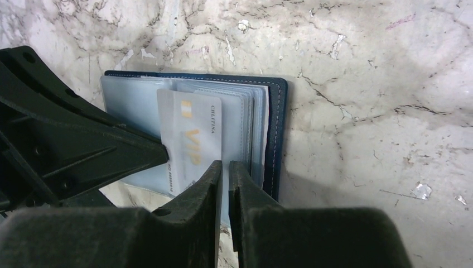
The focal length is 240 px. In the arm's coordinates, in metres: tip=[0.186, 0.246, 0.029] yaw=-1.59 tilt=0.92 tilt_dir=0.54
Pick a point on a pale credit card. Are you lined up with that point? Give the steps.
Pale credit card: pixel (189, 110)
Where the gripper would land if lowered vertically: (243, 159)
Offset right in the picture: about -0.033 m
Offset up in the picture: about 0.033 m
Picture right, in the arm's axes = (cos(yaw), sin(yaw)) = (cos(-1.59), sin(-1.59)) = (-0.019, -1.000)
Picture up, in the arm's axes = (-sin(yaw), cos(yaw)) = (1.000, -0.019)
Move = offset right * picture right + offset up * picture up = -0.033 * (-0.019, -1.000) + 0.033 * (1.000, -0.019) = (0.034, 0.032) m
New position = tip + move = (0.186, 0.246) + (0.034, 0.032) = (0.220, 0.278) m
Distance to move = sqrt(0.034^2 + 0.032^2) = 0.047 m
Lined up (within 0.02 m)? 0.047 >= 0.02, so no
